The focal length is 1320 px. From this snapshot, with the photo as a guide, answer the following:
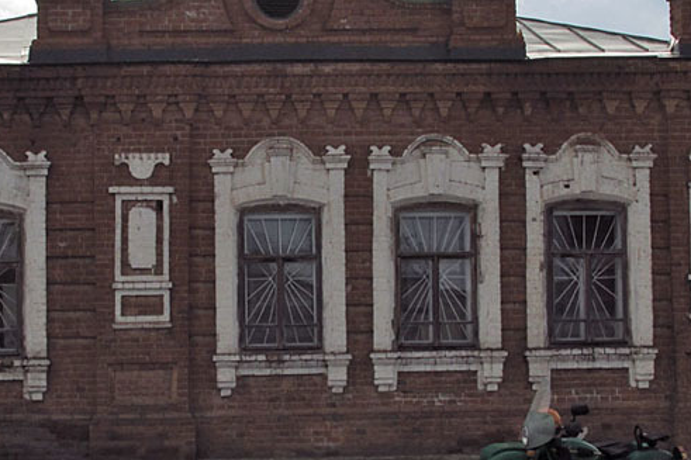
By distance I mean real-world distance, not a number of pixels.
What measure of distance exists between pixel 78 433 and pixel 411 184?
438 cm

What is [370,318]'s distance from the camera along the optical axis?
46.1 ft

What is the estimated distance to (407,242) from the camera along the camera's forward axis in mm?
14204

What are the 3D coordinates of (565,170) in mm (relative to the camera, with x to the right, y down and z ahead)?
(2341, -634, 14242)

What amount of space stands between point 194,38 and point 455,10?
2820 mm

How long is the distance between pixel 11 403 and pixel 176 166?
3.02 meters

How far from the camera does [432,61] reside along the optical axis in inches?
552

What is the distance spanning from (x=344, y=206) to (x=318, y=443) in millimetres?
2516

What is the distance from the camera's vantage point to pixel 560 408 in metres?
14.3

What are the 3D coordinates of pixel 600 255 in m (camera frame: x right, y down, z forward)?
(2.74, 0.27, 14.41)

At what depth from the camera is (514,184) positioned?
14.2m

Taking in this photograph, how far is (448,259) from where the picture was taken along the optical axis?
14242 mm

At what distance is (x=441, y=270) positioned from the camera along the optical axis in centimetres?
1423

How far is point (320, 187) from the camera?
1394cm

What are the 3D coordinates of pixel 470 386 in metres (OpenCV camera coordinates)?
(1.32, 1.65, 14.13)

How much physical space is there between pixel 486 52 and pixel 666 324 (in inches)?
138

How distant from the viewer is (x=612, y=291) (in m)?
14.5

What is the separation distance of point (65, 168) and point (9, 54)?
1.66 meters
